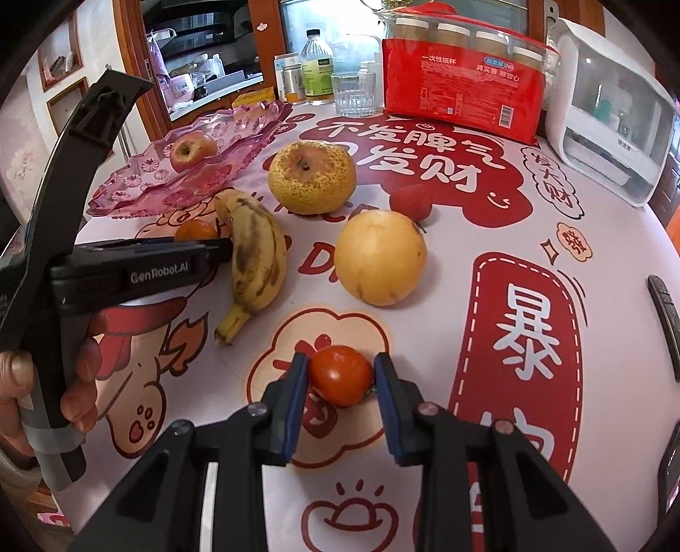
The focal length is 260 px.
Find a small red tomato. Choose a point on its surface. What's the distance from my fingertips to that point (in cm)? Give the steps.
Where the fingertips would meet: pixel (343, 364), depth ≈ 12.9 cm
Small red tomato: pixel (341, 374), depth ≈ 10.6 cm
Ahead = object depth − fingertip depth = 10.6 − 12.9 = -2.3 cm
Right of the fingertips ≈ -0.1 cm
Down from the fingertips ≈ -0.2 cm
Distance = √(ahead² + right² + down²) = √((-2.3)² + (-0.1)² + (-0.2)²) = 2.3 cm
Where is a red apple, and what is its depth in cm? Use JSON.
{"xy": [194, 146], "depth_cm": 25.5}
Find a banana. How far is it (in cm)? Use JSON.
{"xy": [258, 261], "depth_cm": 14.7}
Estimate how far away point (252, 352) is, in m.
0.143
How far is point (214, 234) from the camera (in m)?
0.172
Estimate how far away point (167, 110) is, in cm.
79.2
